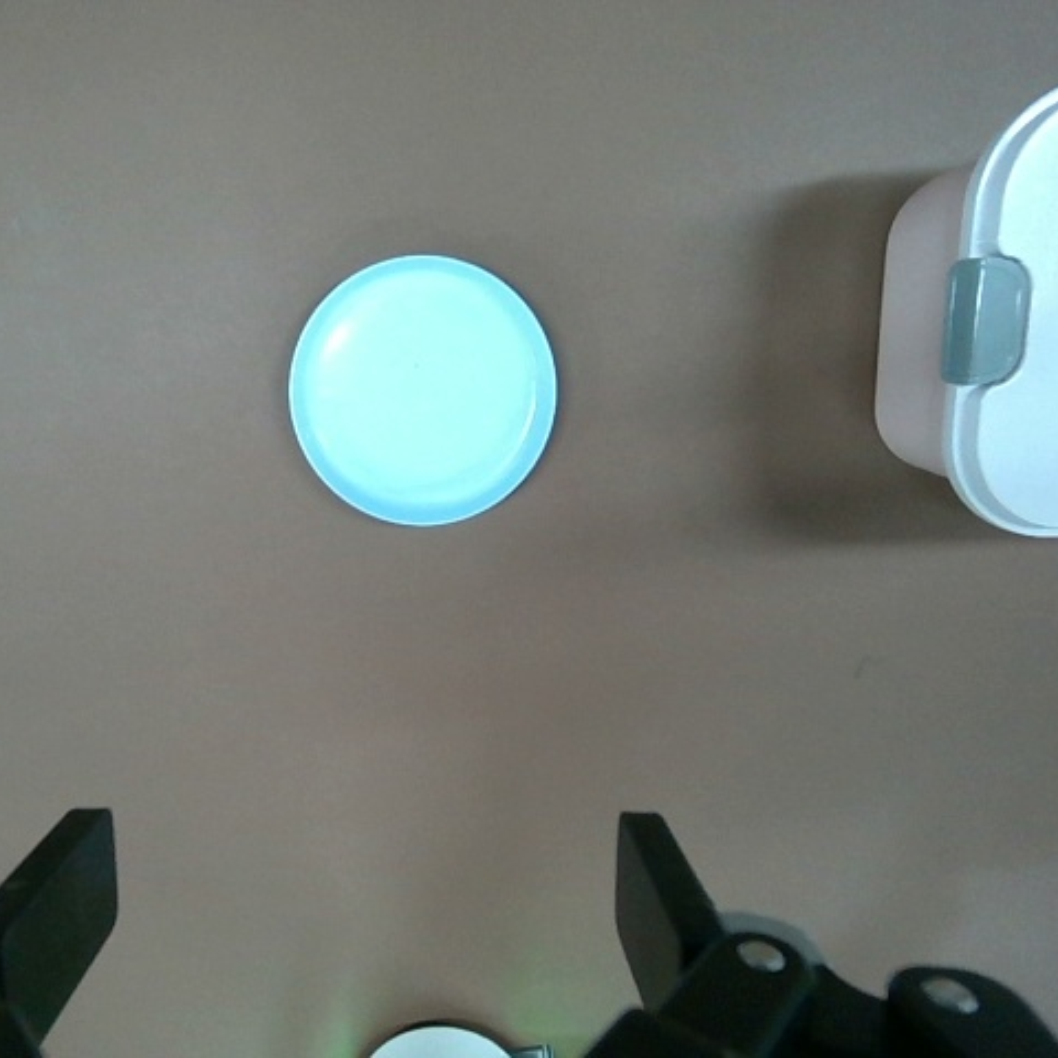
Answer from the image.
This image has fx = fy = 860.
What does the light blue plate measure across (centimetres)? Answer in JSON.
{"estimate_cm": 18.5}

